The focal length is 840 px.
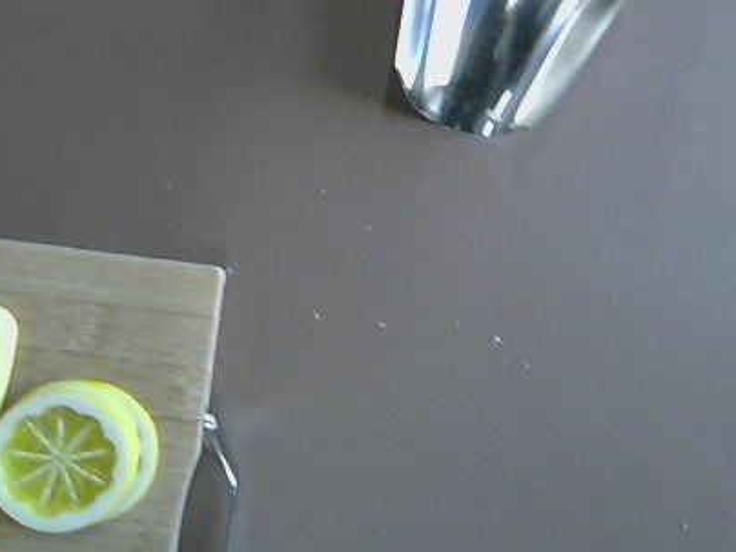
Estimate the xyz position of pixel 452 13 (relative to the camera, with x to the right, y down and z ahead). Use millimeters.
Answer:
(35, -108, 342)

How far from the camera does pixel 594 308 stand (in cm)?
37.9

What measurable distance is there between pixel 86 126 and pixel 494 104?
174 mm

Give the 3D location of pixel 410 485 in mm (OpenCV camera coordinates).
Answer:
(18, 91, 377)

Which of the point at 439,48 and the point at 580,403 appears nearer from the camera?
the point at 439,48

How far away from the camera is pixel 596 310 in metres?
0.379

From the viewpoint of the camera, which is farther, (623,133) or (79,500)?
(623,133)

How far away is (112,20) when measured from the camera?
1.146 ft

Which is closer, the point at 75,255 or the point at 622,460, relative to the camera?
the point at 75,255

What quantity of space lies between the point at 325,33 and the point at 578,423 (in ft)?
0.671

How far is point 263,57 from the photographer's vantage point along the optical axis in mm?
357

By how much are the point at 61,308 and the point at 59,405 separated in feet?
0.127

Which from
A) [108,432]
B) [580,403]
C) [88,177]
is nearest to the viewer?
[108,432]

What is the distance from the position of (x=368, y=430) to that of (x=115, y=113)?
0.176m

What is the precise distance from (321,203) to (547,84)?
10.8 centimetres

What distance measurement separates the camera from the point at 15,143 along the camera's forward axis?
0.349m

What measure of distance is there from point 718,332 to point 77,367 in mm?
278

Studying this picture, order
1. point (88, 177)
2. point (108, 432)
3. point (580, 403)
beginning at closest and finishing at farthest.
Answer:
point (108, 432) < point (88, 177) < point (580, 403)

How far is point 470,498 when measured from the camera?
1.248ft

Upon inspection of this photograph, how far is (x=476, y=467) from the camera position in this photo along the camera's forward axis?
38.0cm

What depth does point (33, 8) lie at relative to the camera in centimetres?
34.6

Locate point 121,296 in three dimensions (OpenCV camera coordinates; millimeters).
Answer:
(-101, 8, 342)

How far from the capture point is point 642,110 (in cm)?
37.4
